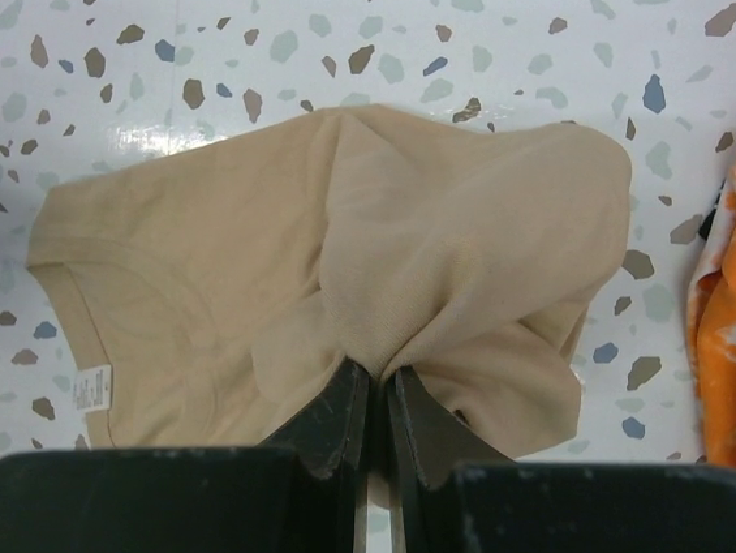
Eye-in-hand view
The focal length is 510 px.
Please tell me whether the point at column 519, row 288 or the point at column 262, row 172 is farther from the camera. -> the point at column 262, row 172
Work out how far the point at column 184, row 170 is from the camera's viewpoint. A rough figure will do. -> around 34 cm
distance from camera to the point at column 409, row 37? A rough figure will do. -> around 32 cm
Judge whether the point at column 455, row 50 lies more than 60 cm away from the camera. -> no
